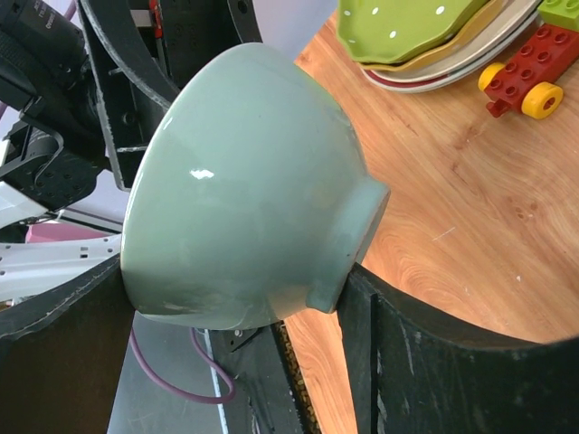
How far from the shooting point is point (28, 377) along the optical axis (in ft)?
0.231

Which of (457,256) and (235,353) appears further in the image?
(235,353)

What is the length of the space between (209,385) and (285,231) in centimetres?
48.8

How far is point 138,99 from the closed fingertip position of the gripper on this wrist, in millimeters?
103

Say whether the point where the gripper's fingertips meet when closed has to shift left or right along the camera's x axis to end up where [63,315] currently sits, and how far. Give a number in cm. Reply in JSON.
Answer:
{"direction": "left", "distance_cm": 3.1}

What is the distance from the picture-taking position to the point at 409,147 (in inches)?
16.61

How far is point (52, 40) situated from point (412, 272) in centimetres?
34.5

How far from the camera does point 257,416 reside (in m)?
0.457

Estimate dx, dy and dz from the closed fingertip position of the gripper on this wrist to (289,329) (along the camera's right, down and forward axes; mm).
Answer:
(19, 117, 317)

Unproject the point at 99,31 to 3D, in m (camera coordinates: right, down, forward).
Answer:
(-0.085, -0.083, 0.164)

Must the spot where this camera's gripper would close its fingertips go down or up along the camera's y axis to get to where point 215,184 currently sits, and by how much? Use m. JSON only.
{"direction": "up", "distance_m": 0.026}

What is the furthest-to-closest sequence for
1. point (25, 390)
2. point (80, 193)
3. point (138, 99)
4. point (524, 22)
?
point (524, 22) > point (80, 193) > point (138, 99) > point (25, 390)

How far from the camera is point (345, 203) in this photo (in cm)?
12.6

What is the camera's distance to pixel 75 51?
238mm

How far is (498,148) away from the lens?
358mm

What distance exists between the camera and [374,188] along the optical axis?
13.0cm

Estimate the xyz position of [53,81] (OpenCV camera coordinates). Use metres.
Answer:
(-0.157, -0.090, 0.242)

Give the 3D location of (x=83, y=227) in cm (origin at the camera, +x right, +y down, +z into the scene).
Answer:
(-42.6, 2.2, 76.4)

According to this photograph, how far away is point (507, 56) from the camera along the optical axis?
1.185 ft

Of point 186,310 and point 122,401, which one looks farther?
point 122,401

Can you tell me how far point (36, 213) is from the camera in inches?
12.48

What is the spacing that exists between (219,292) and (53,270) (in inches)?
14.98

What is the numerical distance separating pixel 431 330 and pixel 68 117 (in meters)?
0.277

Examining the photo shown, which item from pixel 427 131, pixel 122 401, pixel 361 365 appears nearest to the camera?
pixel 361 365

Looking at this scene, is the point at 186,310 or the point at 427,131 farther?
the point at 427,131

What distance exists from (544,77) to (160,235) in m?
0.342

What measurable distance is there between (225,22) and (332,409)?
14.26 inches
